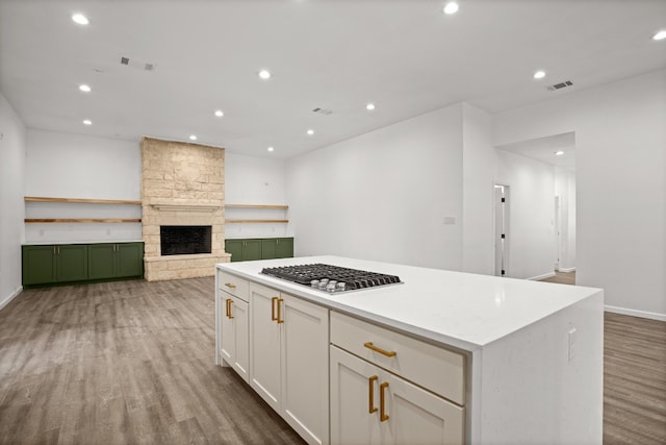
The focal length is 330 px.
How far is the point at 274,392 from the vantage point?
2004 mm

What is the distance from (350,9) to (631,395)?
380 centimetres

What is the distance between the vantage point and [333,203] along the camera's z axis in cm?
815

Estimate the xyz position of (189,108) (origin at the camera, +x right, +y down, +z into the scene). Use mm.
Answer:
(-2455, -1946, 5637)

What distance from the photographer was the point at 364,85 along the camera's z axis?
186 inches

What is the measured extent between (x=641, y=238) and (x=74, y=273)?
31.6ft

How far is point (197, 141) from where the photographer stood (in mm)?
7883

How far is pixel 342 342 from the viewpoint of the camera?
1439mm

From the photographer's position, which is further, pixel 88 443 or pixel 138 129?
pixel 138 129

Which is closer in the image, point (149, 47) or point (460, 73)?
point (149, 47)

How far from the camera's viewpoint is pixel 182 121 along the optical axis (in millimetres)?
6312

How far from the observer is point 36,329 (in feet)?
12.6

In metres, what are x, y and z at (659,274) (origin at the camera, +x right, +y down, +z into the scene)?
(4.22, 0.67, 4.25)

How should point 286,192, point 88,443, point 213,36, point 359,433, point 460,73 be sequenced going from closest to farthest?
1. point 359,433
2. point 88,443
3. point 213,36
4. point 460,73
5. point 286,192

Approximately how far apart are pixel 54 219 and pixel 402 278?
792 cm

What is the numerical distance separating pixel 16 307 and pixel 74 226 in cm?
273

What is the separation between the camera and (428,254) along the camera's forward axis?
580cm

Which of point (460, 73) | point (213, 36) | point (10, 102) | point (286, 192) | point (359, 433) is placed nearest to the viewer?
point (359, 433)

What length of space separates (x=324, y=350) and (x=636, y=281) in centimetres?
503

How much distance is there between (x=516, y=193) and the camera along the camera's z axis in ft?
21.9

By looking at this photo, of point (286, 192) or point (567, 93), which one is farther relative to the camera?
point (286, 192)

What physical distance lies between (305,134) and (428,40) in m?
4.20

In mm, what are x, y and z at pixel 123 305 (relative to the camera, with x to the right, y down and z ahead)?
(-3199, 1270, 5012)
